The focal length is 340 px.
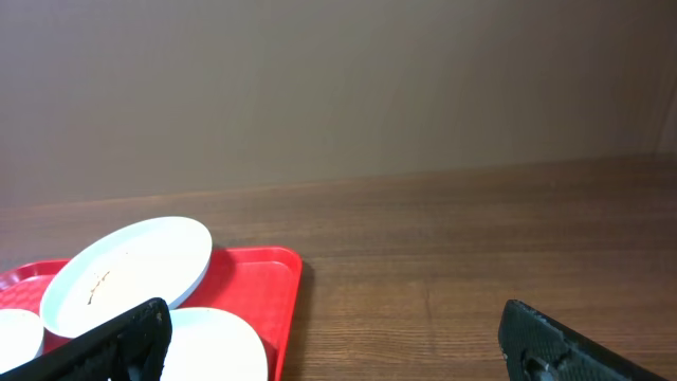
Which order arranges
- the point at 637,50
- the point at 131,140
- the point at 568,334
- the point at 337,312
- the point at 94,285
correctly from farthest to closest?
the point at 131,140, the point at 637,50, the point at 94,285, the point at 337,312, the point at 568,334

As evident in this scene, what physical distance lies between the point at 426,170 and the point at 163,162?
0.477 m

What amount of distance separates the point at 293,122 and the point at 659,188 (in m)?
0.537

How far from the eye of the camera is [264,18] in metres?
0.507

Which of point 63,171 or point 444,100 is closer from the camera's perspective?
point 444,100

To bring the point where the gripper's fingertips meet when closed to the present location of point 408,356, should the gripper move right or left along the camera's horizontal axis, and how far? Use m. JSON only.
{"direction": "right", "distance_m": 0.061}

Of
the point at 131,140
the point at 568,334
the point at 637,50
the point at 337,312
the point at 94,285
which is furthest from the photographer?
the point at 131,140

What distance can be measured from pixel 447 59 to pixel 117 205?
630 mm

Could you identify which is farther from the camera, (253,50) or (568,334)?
(253,50)

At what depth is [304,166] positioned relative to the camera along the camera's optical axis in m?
0.614

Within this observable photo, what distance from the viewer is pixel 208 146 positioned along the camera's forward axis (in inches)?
23.91

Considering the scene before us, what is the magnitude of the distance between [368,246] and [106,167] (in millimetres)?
527

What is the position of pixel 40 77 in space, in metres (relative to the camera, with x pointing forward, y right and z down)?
(0.567, -0.491, -0.186)

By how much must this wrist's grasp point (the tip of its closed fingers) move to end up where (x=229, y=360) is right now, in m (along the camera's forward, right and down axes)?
(0.197, -0.091, 0.111)

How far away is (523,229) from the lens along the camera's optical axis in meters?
0.421

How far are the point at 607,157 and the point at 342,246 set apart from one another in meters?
0.483

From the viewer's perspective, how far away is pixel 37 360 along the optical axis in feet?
0.199

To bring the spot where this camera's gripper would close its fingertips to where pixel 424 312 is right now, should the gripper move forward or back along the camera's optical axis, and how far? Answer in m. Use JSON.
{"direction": "forward", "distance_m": 0.229}

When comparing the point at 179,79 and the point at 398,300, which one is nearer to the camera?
the point at 398,300

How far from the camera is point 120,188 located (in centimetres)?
65.7

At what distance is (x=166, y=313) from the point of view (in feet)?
0.305

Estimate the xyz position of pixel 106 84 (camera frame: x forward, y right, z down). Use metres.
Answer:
(0.565, -0.381, -0.174)

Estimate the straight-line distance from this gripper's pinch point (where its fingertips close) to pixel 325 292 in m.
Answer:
0.278

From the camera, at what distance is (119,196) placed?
664 mm

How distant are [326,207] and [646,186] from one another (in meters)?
0.450

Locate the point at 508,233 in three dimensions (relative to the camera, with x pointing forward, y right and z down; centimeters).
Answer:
(41.6, 21.0, 5.4)

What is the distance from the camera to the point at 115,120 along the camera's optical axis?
0.594 metres
